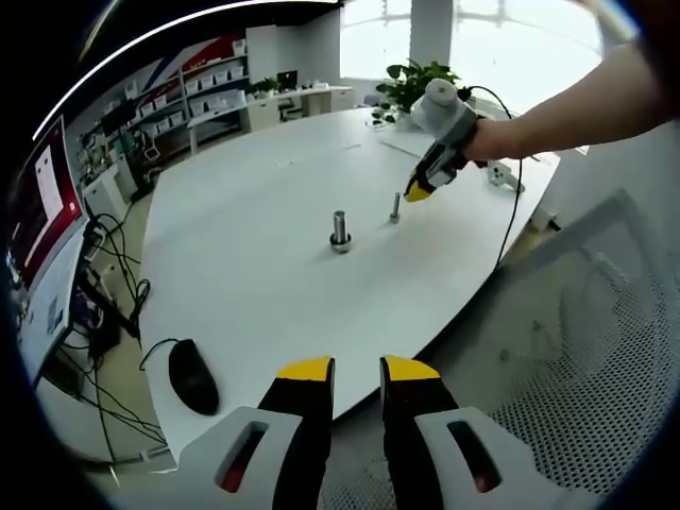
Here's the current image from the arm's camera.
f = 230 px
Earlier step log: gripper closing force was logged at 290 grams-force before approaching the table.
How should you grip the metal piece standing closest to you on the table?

Close gently around its upright shaft.

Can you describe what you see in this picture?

A wide-angle view of a white table in an office or lab, with your yellow-tipped gripper in front and a person's arm holding another yellow-tipped gripper near some metal bolt-like pieces.

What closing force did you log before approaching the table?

290 grams-force

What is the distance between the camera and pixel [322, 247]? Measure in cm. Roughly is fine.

roughly 38 cm

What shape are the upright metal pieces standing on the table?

They are slim, upright cylinders with a wider base.

